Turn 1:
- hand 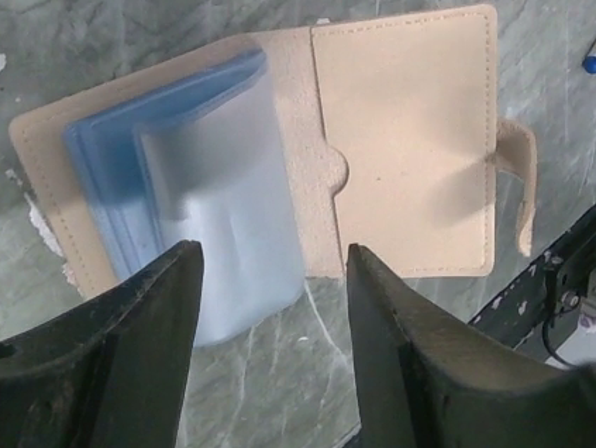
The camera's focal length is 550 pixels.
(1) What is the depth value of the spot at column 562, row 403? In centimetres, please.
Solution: approx. 3.8 cm
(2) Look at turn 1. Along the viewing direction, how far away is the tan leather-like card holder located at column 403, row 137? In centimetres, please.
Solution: approx. 19.1 cm
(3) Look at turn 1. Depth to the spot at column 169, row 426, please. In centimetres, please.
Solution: approx. 12.1 cm
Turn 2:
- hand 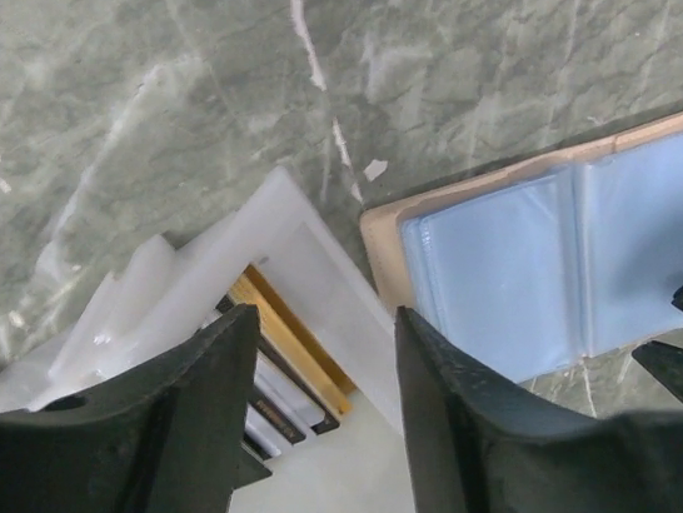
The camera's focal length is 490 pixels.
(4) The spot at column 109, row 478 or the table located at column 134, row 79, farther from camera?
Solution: the table located at column 134, row 79
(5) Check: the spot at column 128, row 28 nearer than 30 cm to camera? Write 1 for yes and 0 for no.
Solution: 1
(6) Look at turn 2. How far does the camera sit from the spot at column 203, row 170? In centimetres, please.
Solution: approx. 17.0 cm
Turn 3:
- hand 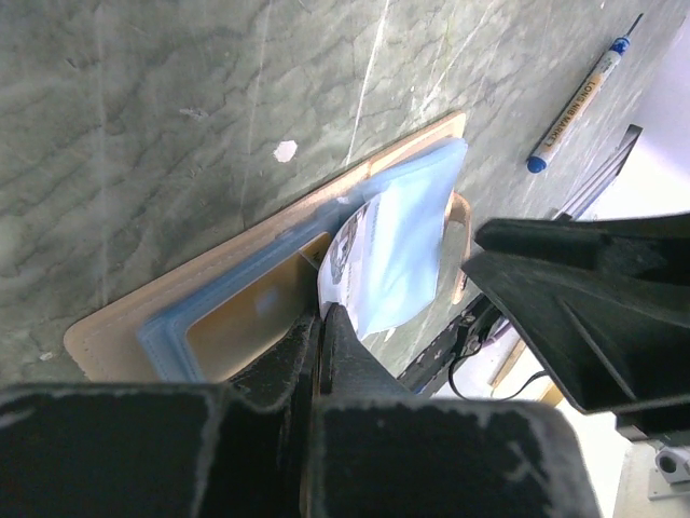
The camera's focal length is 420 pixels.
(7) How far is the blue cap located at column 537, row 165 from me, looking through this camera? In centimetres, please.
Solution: approx. 26.7 cm
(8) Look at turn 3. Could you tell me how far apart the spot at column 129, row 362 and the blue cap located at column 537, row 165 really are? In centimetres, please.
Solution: approx. 25.3 cm
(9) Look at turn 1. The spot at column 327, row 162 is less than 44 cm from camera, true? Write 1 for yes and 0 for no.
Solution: 1
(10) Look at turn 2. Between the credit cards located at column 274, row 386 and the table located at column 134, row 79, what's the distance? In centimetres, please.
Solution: approx. 11.9 cm
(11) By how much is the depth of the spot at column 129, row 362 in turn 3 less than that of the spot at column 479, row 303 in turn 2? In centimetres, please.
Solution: 8.8 cm
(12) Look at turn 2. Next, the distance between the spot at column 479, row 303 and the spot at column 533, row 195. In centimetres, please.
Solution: approx. 4.8 cm
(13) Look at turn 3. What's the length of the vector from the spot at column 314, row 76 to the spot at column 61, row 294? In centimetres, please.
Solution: approx. 7.9 cm
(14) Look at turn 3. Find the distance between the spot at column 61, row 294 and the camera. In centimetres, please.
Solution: approx. 9.0 cm
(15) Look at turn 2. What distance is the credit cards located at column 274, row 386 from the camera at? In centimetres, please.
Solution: approx. 19.2 cm
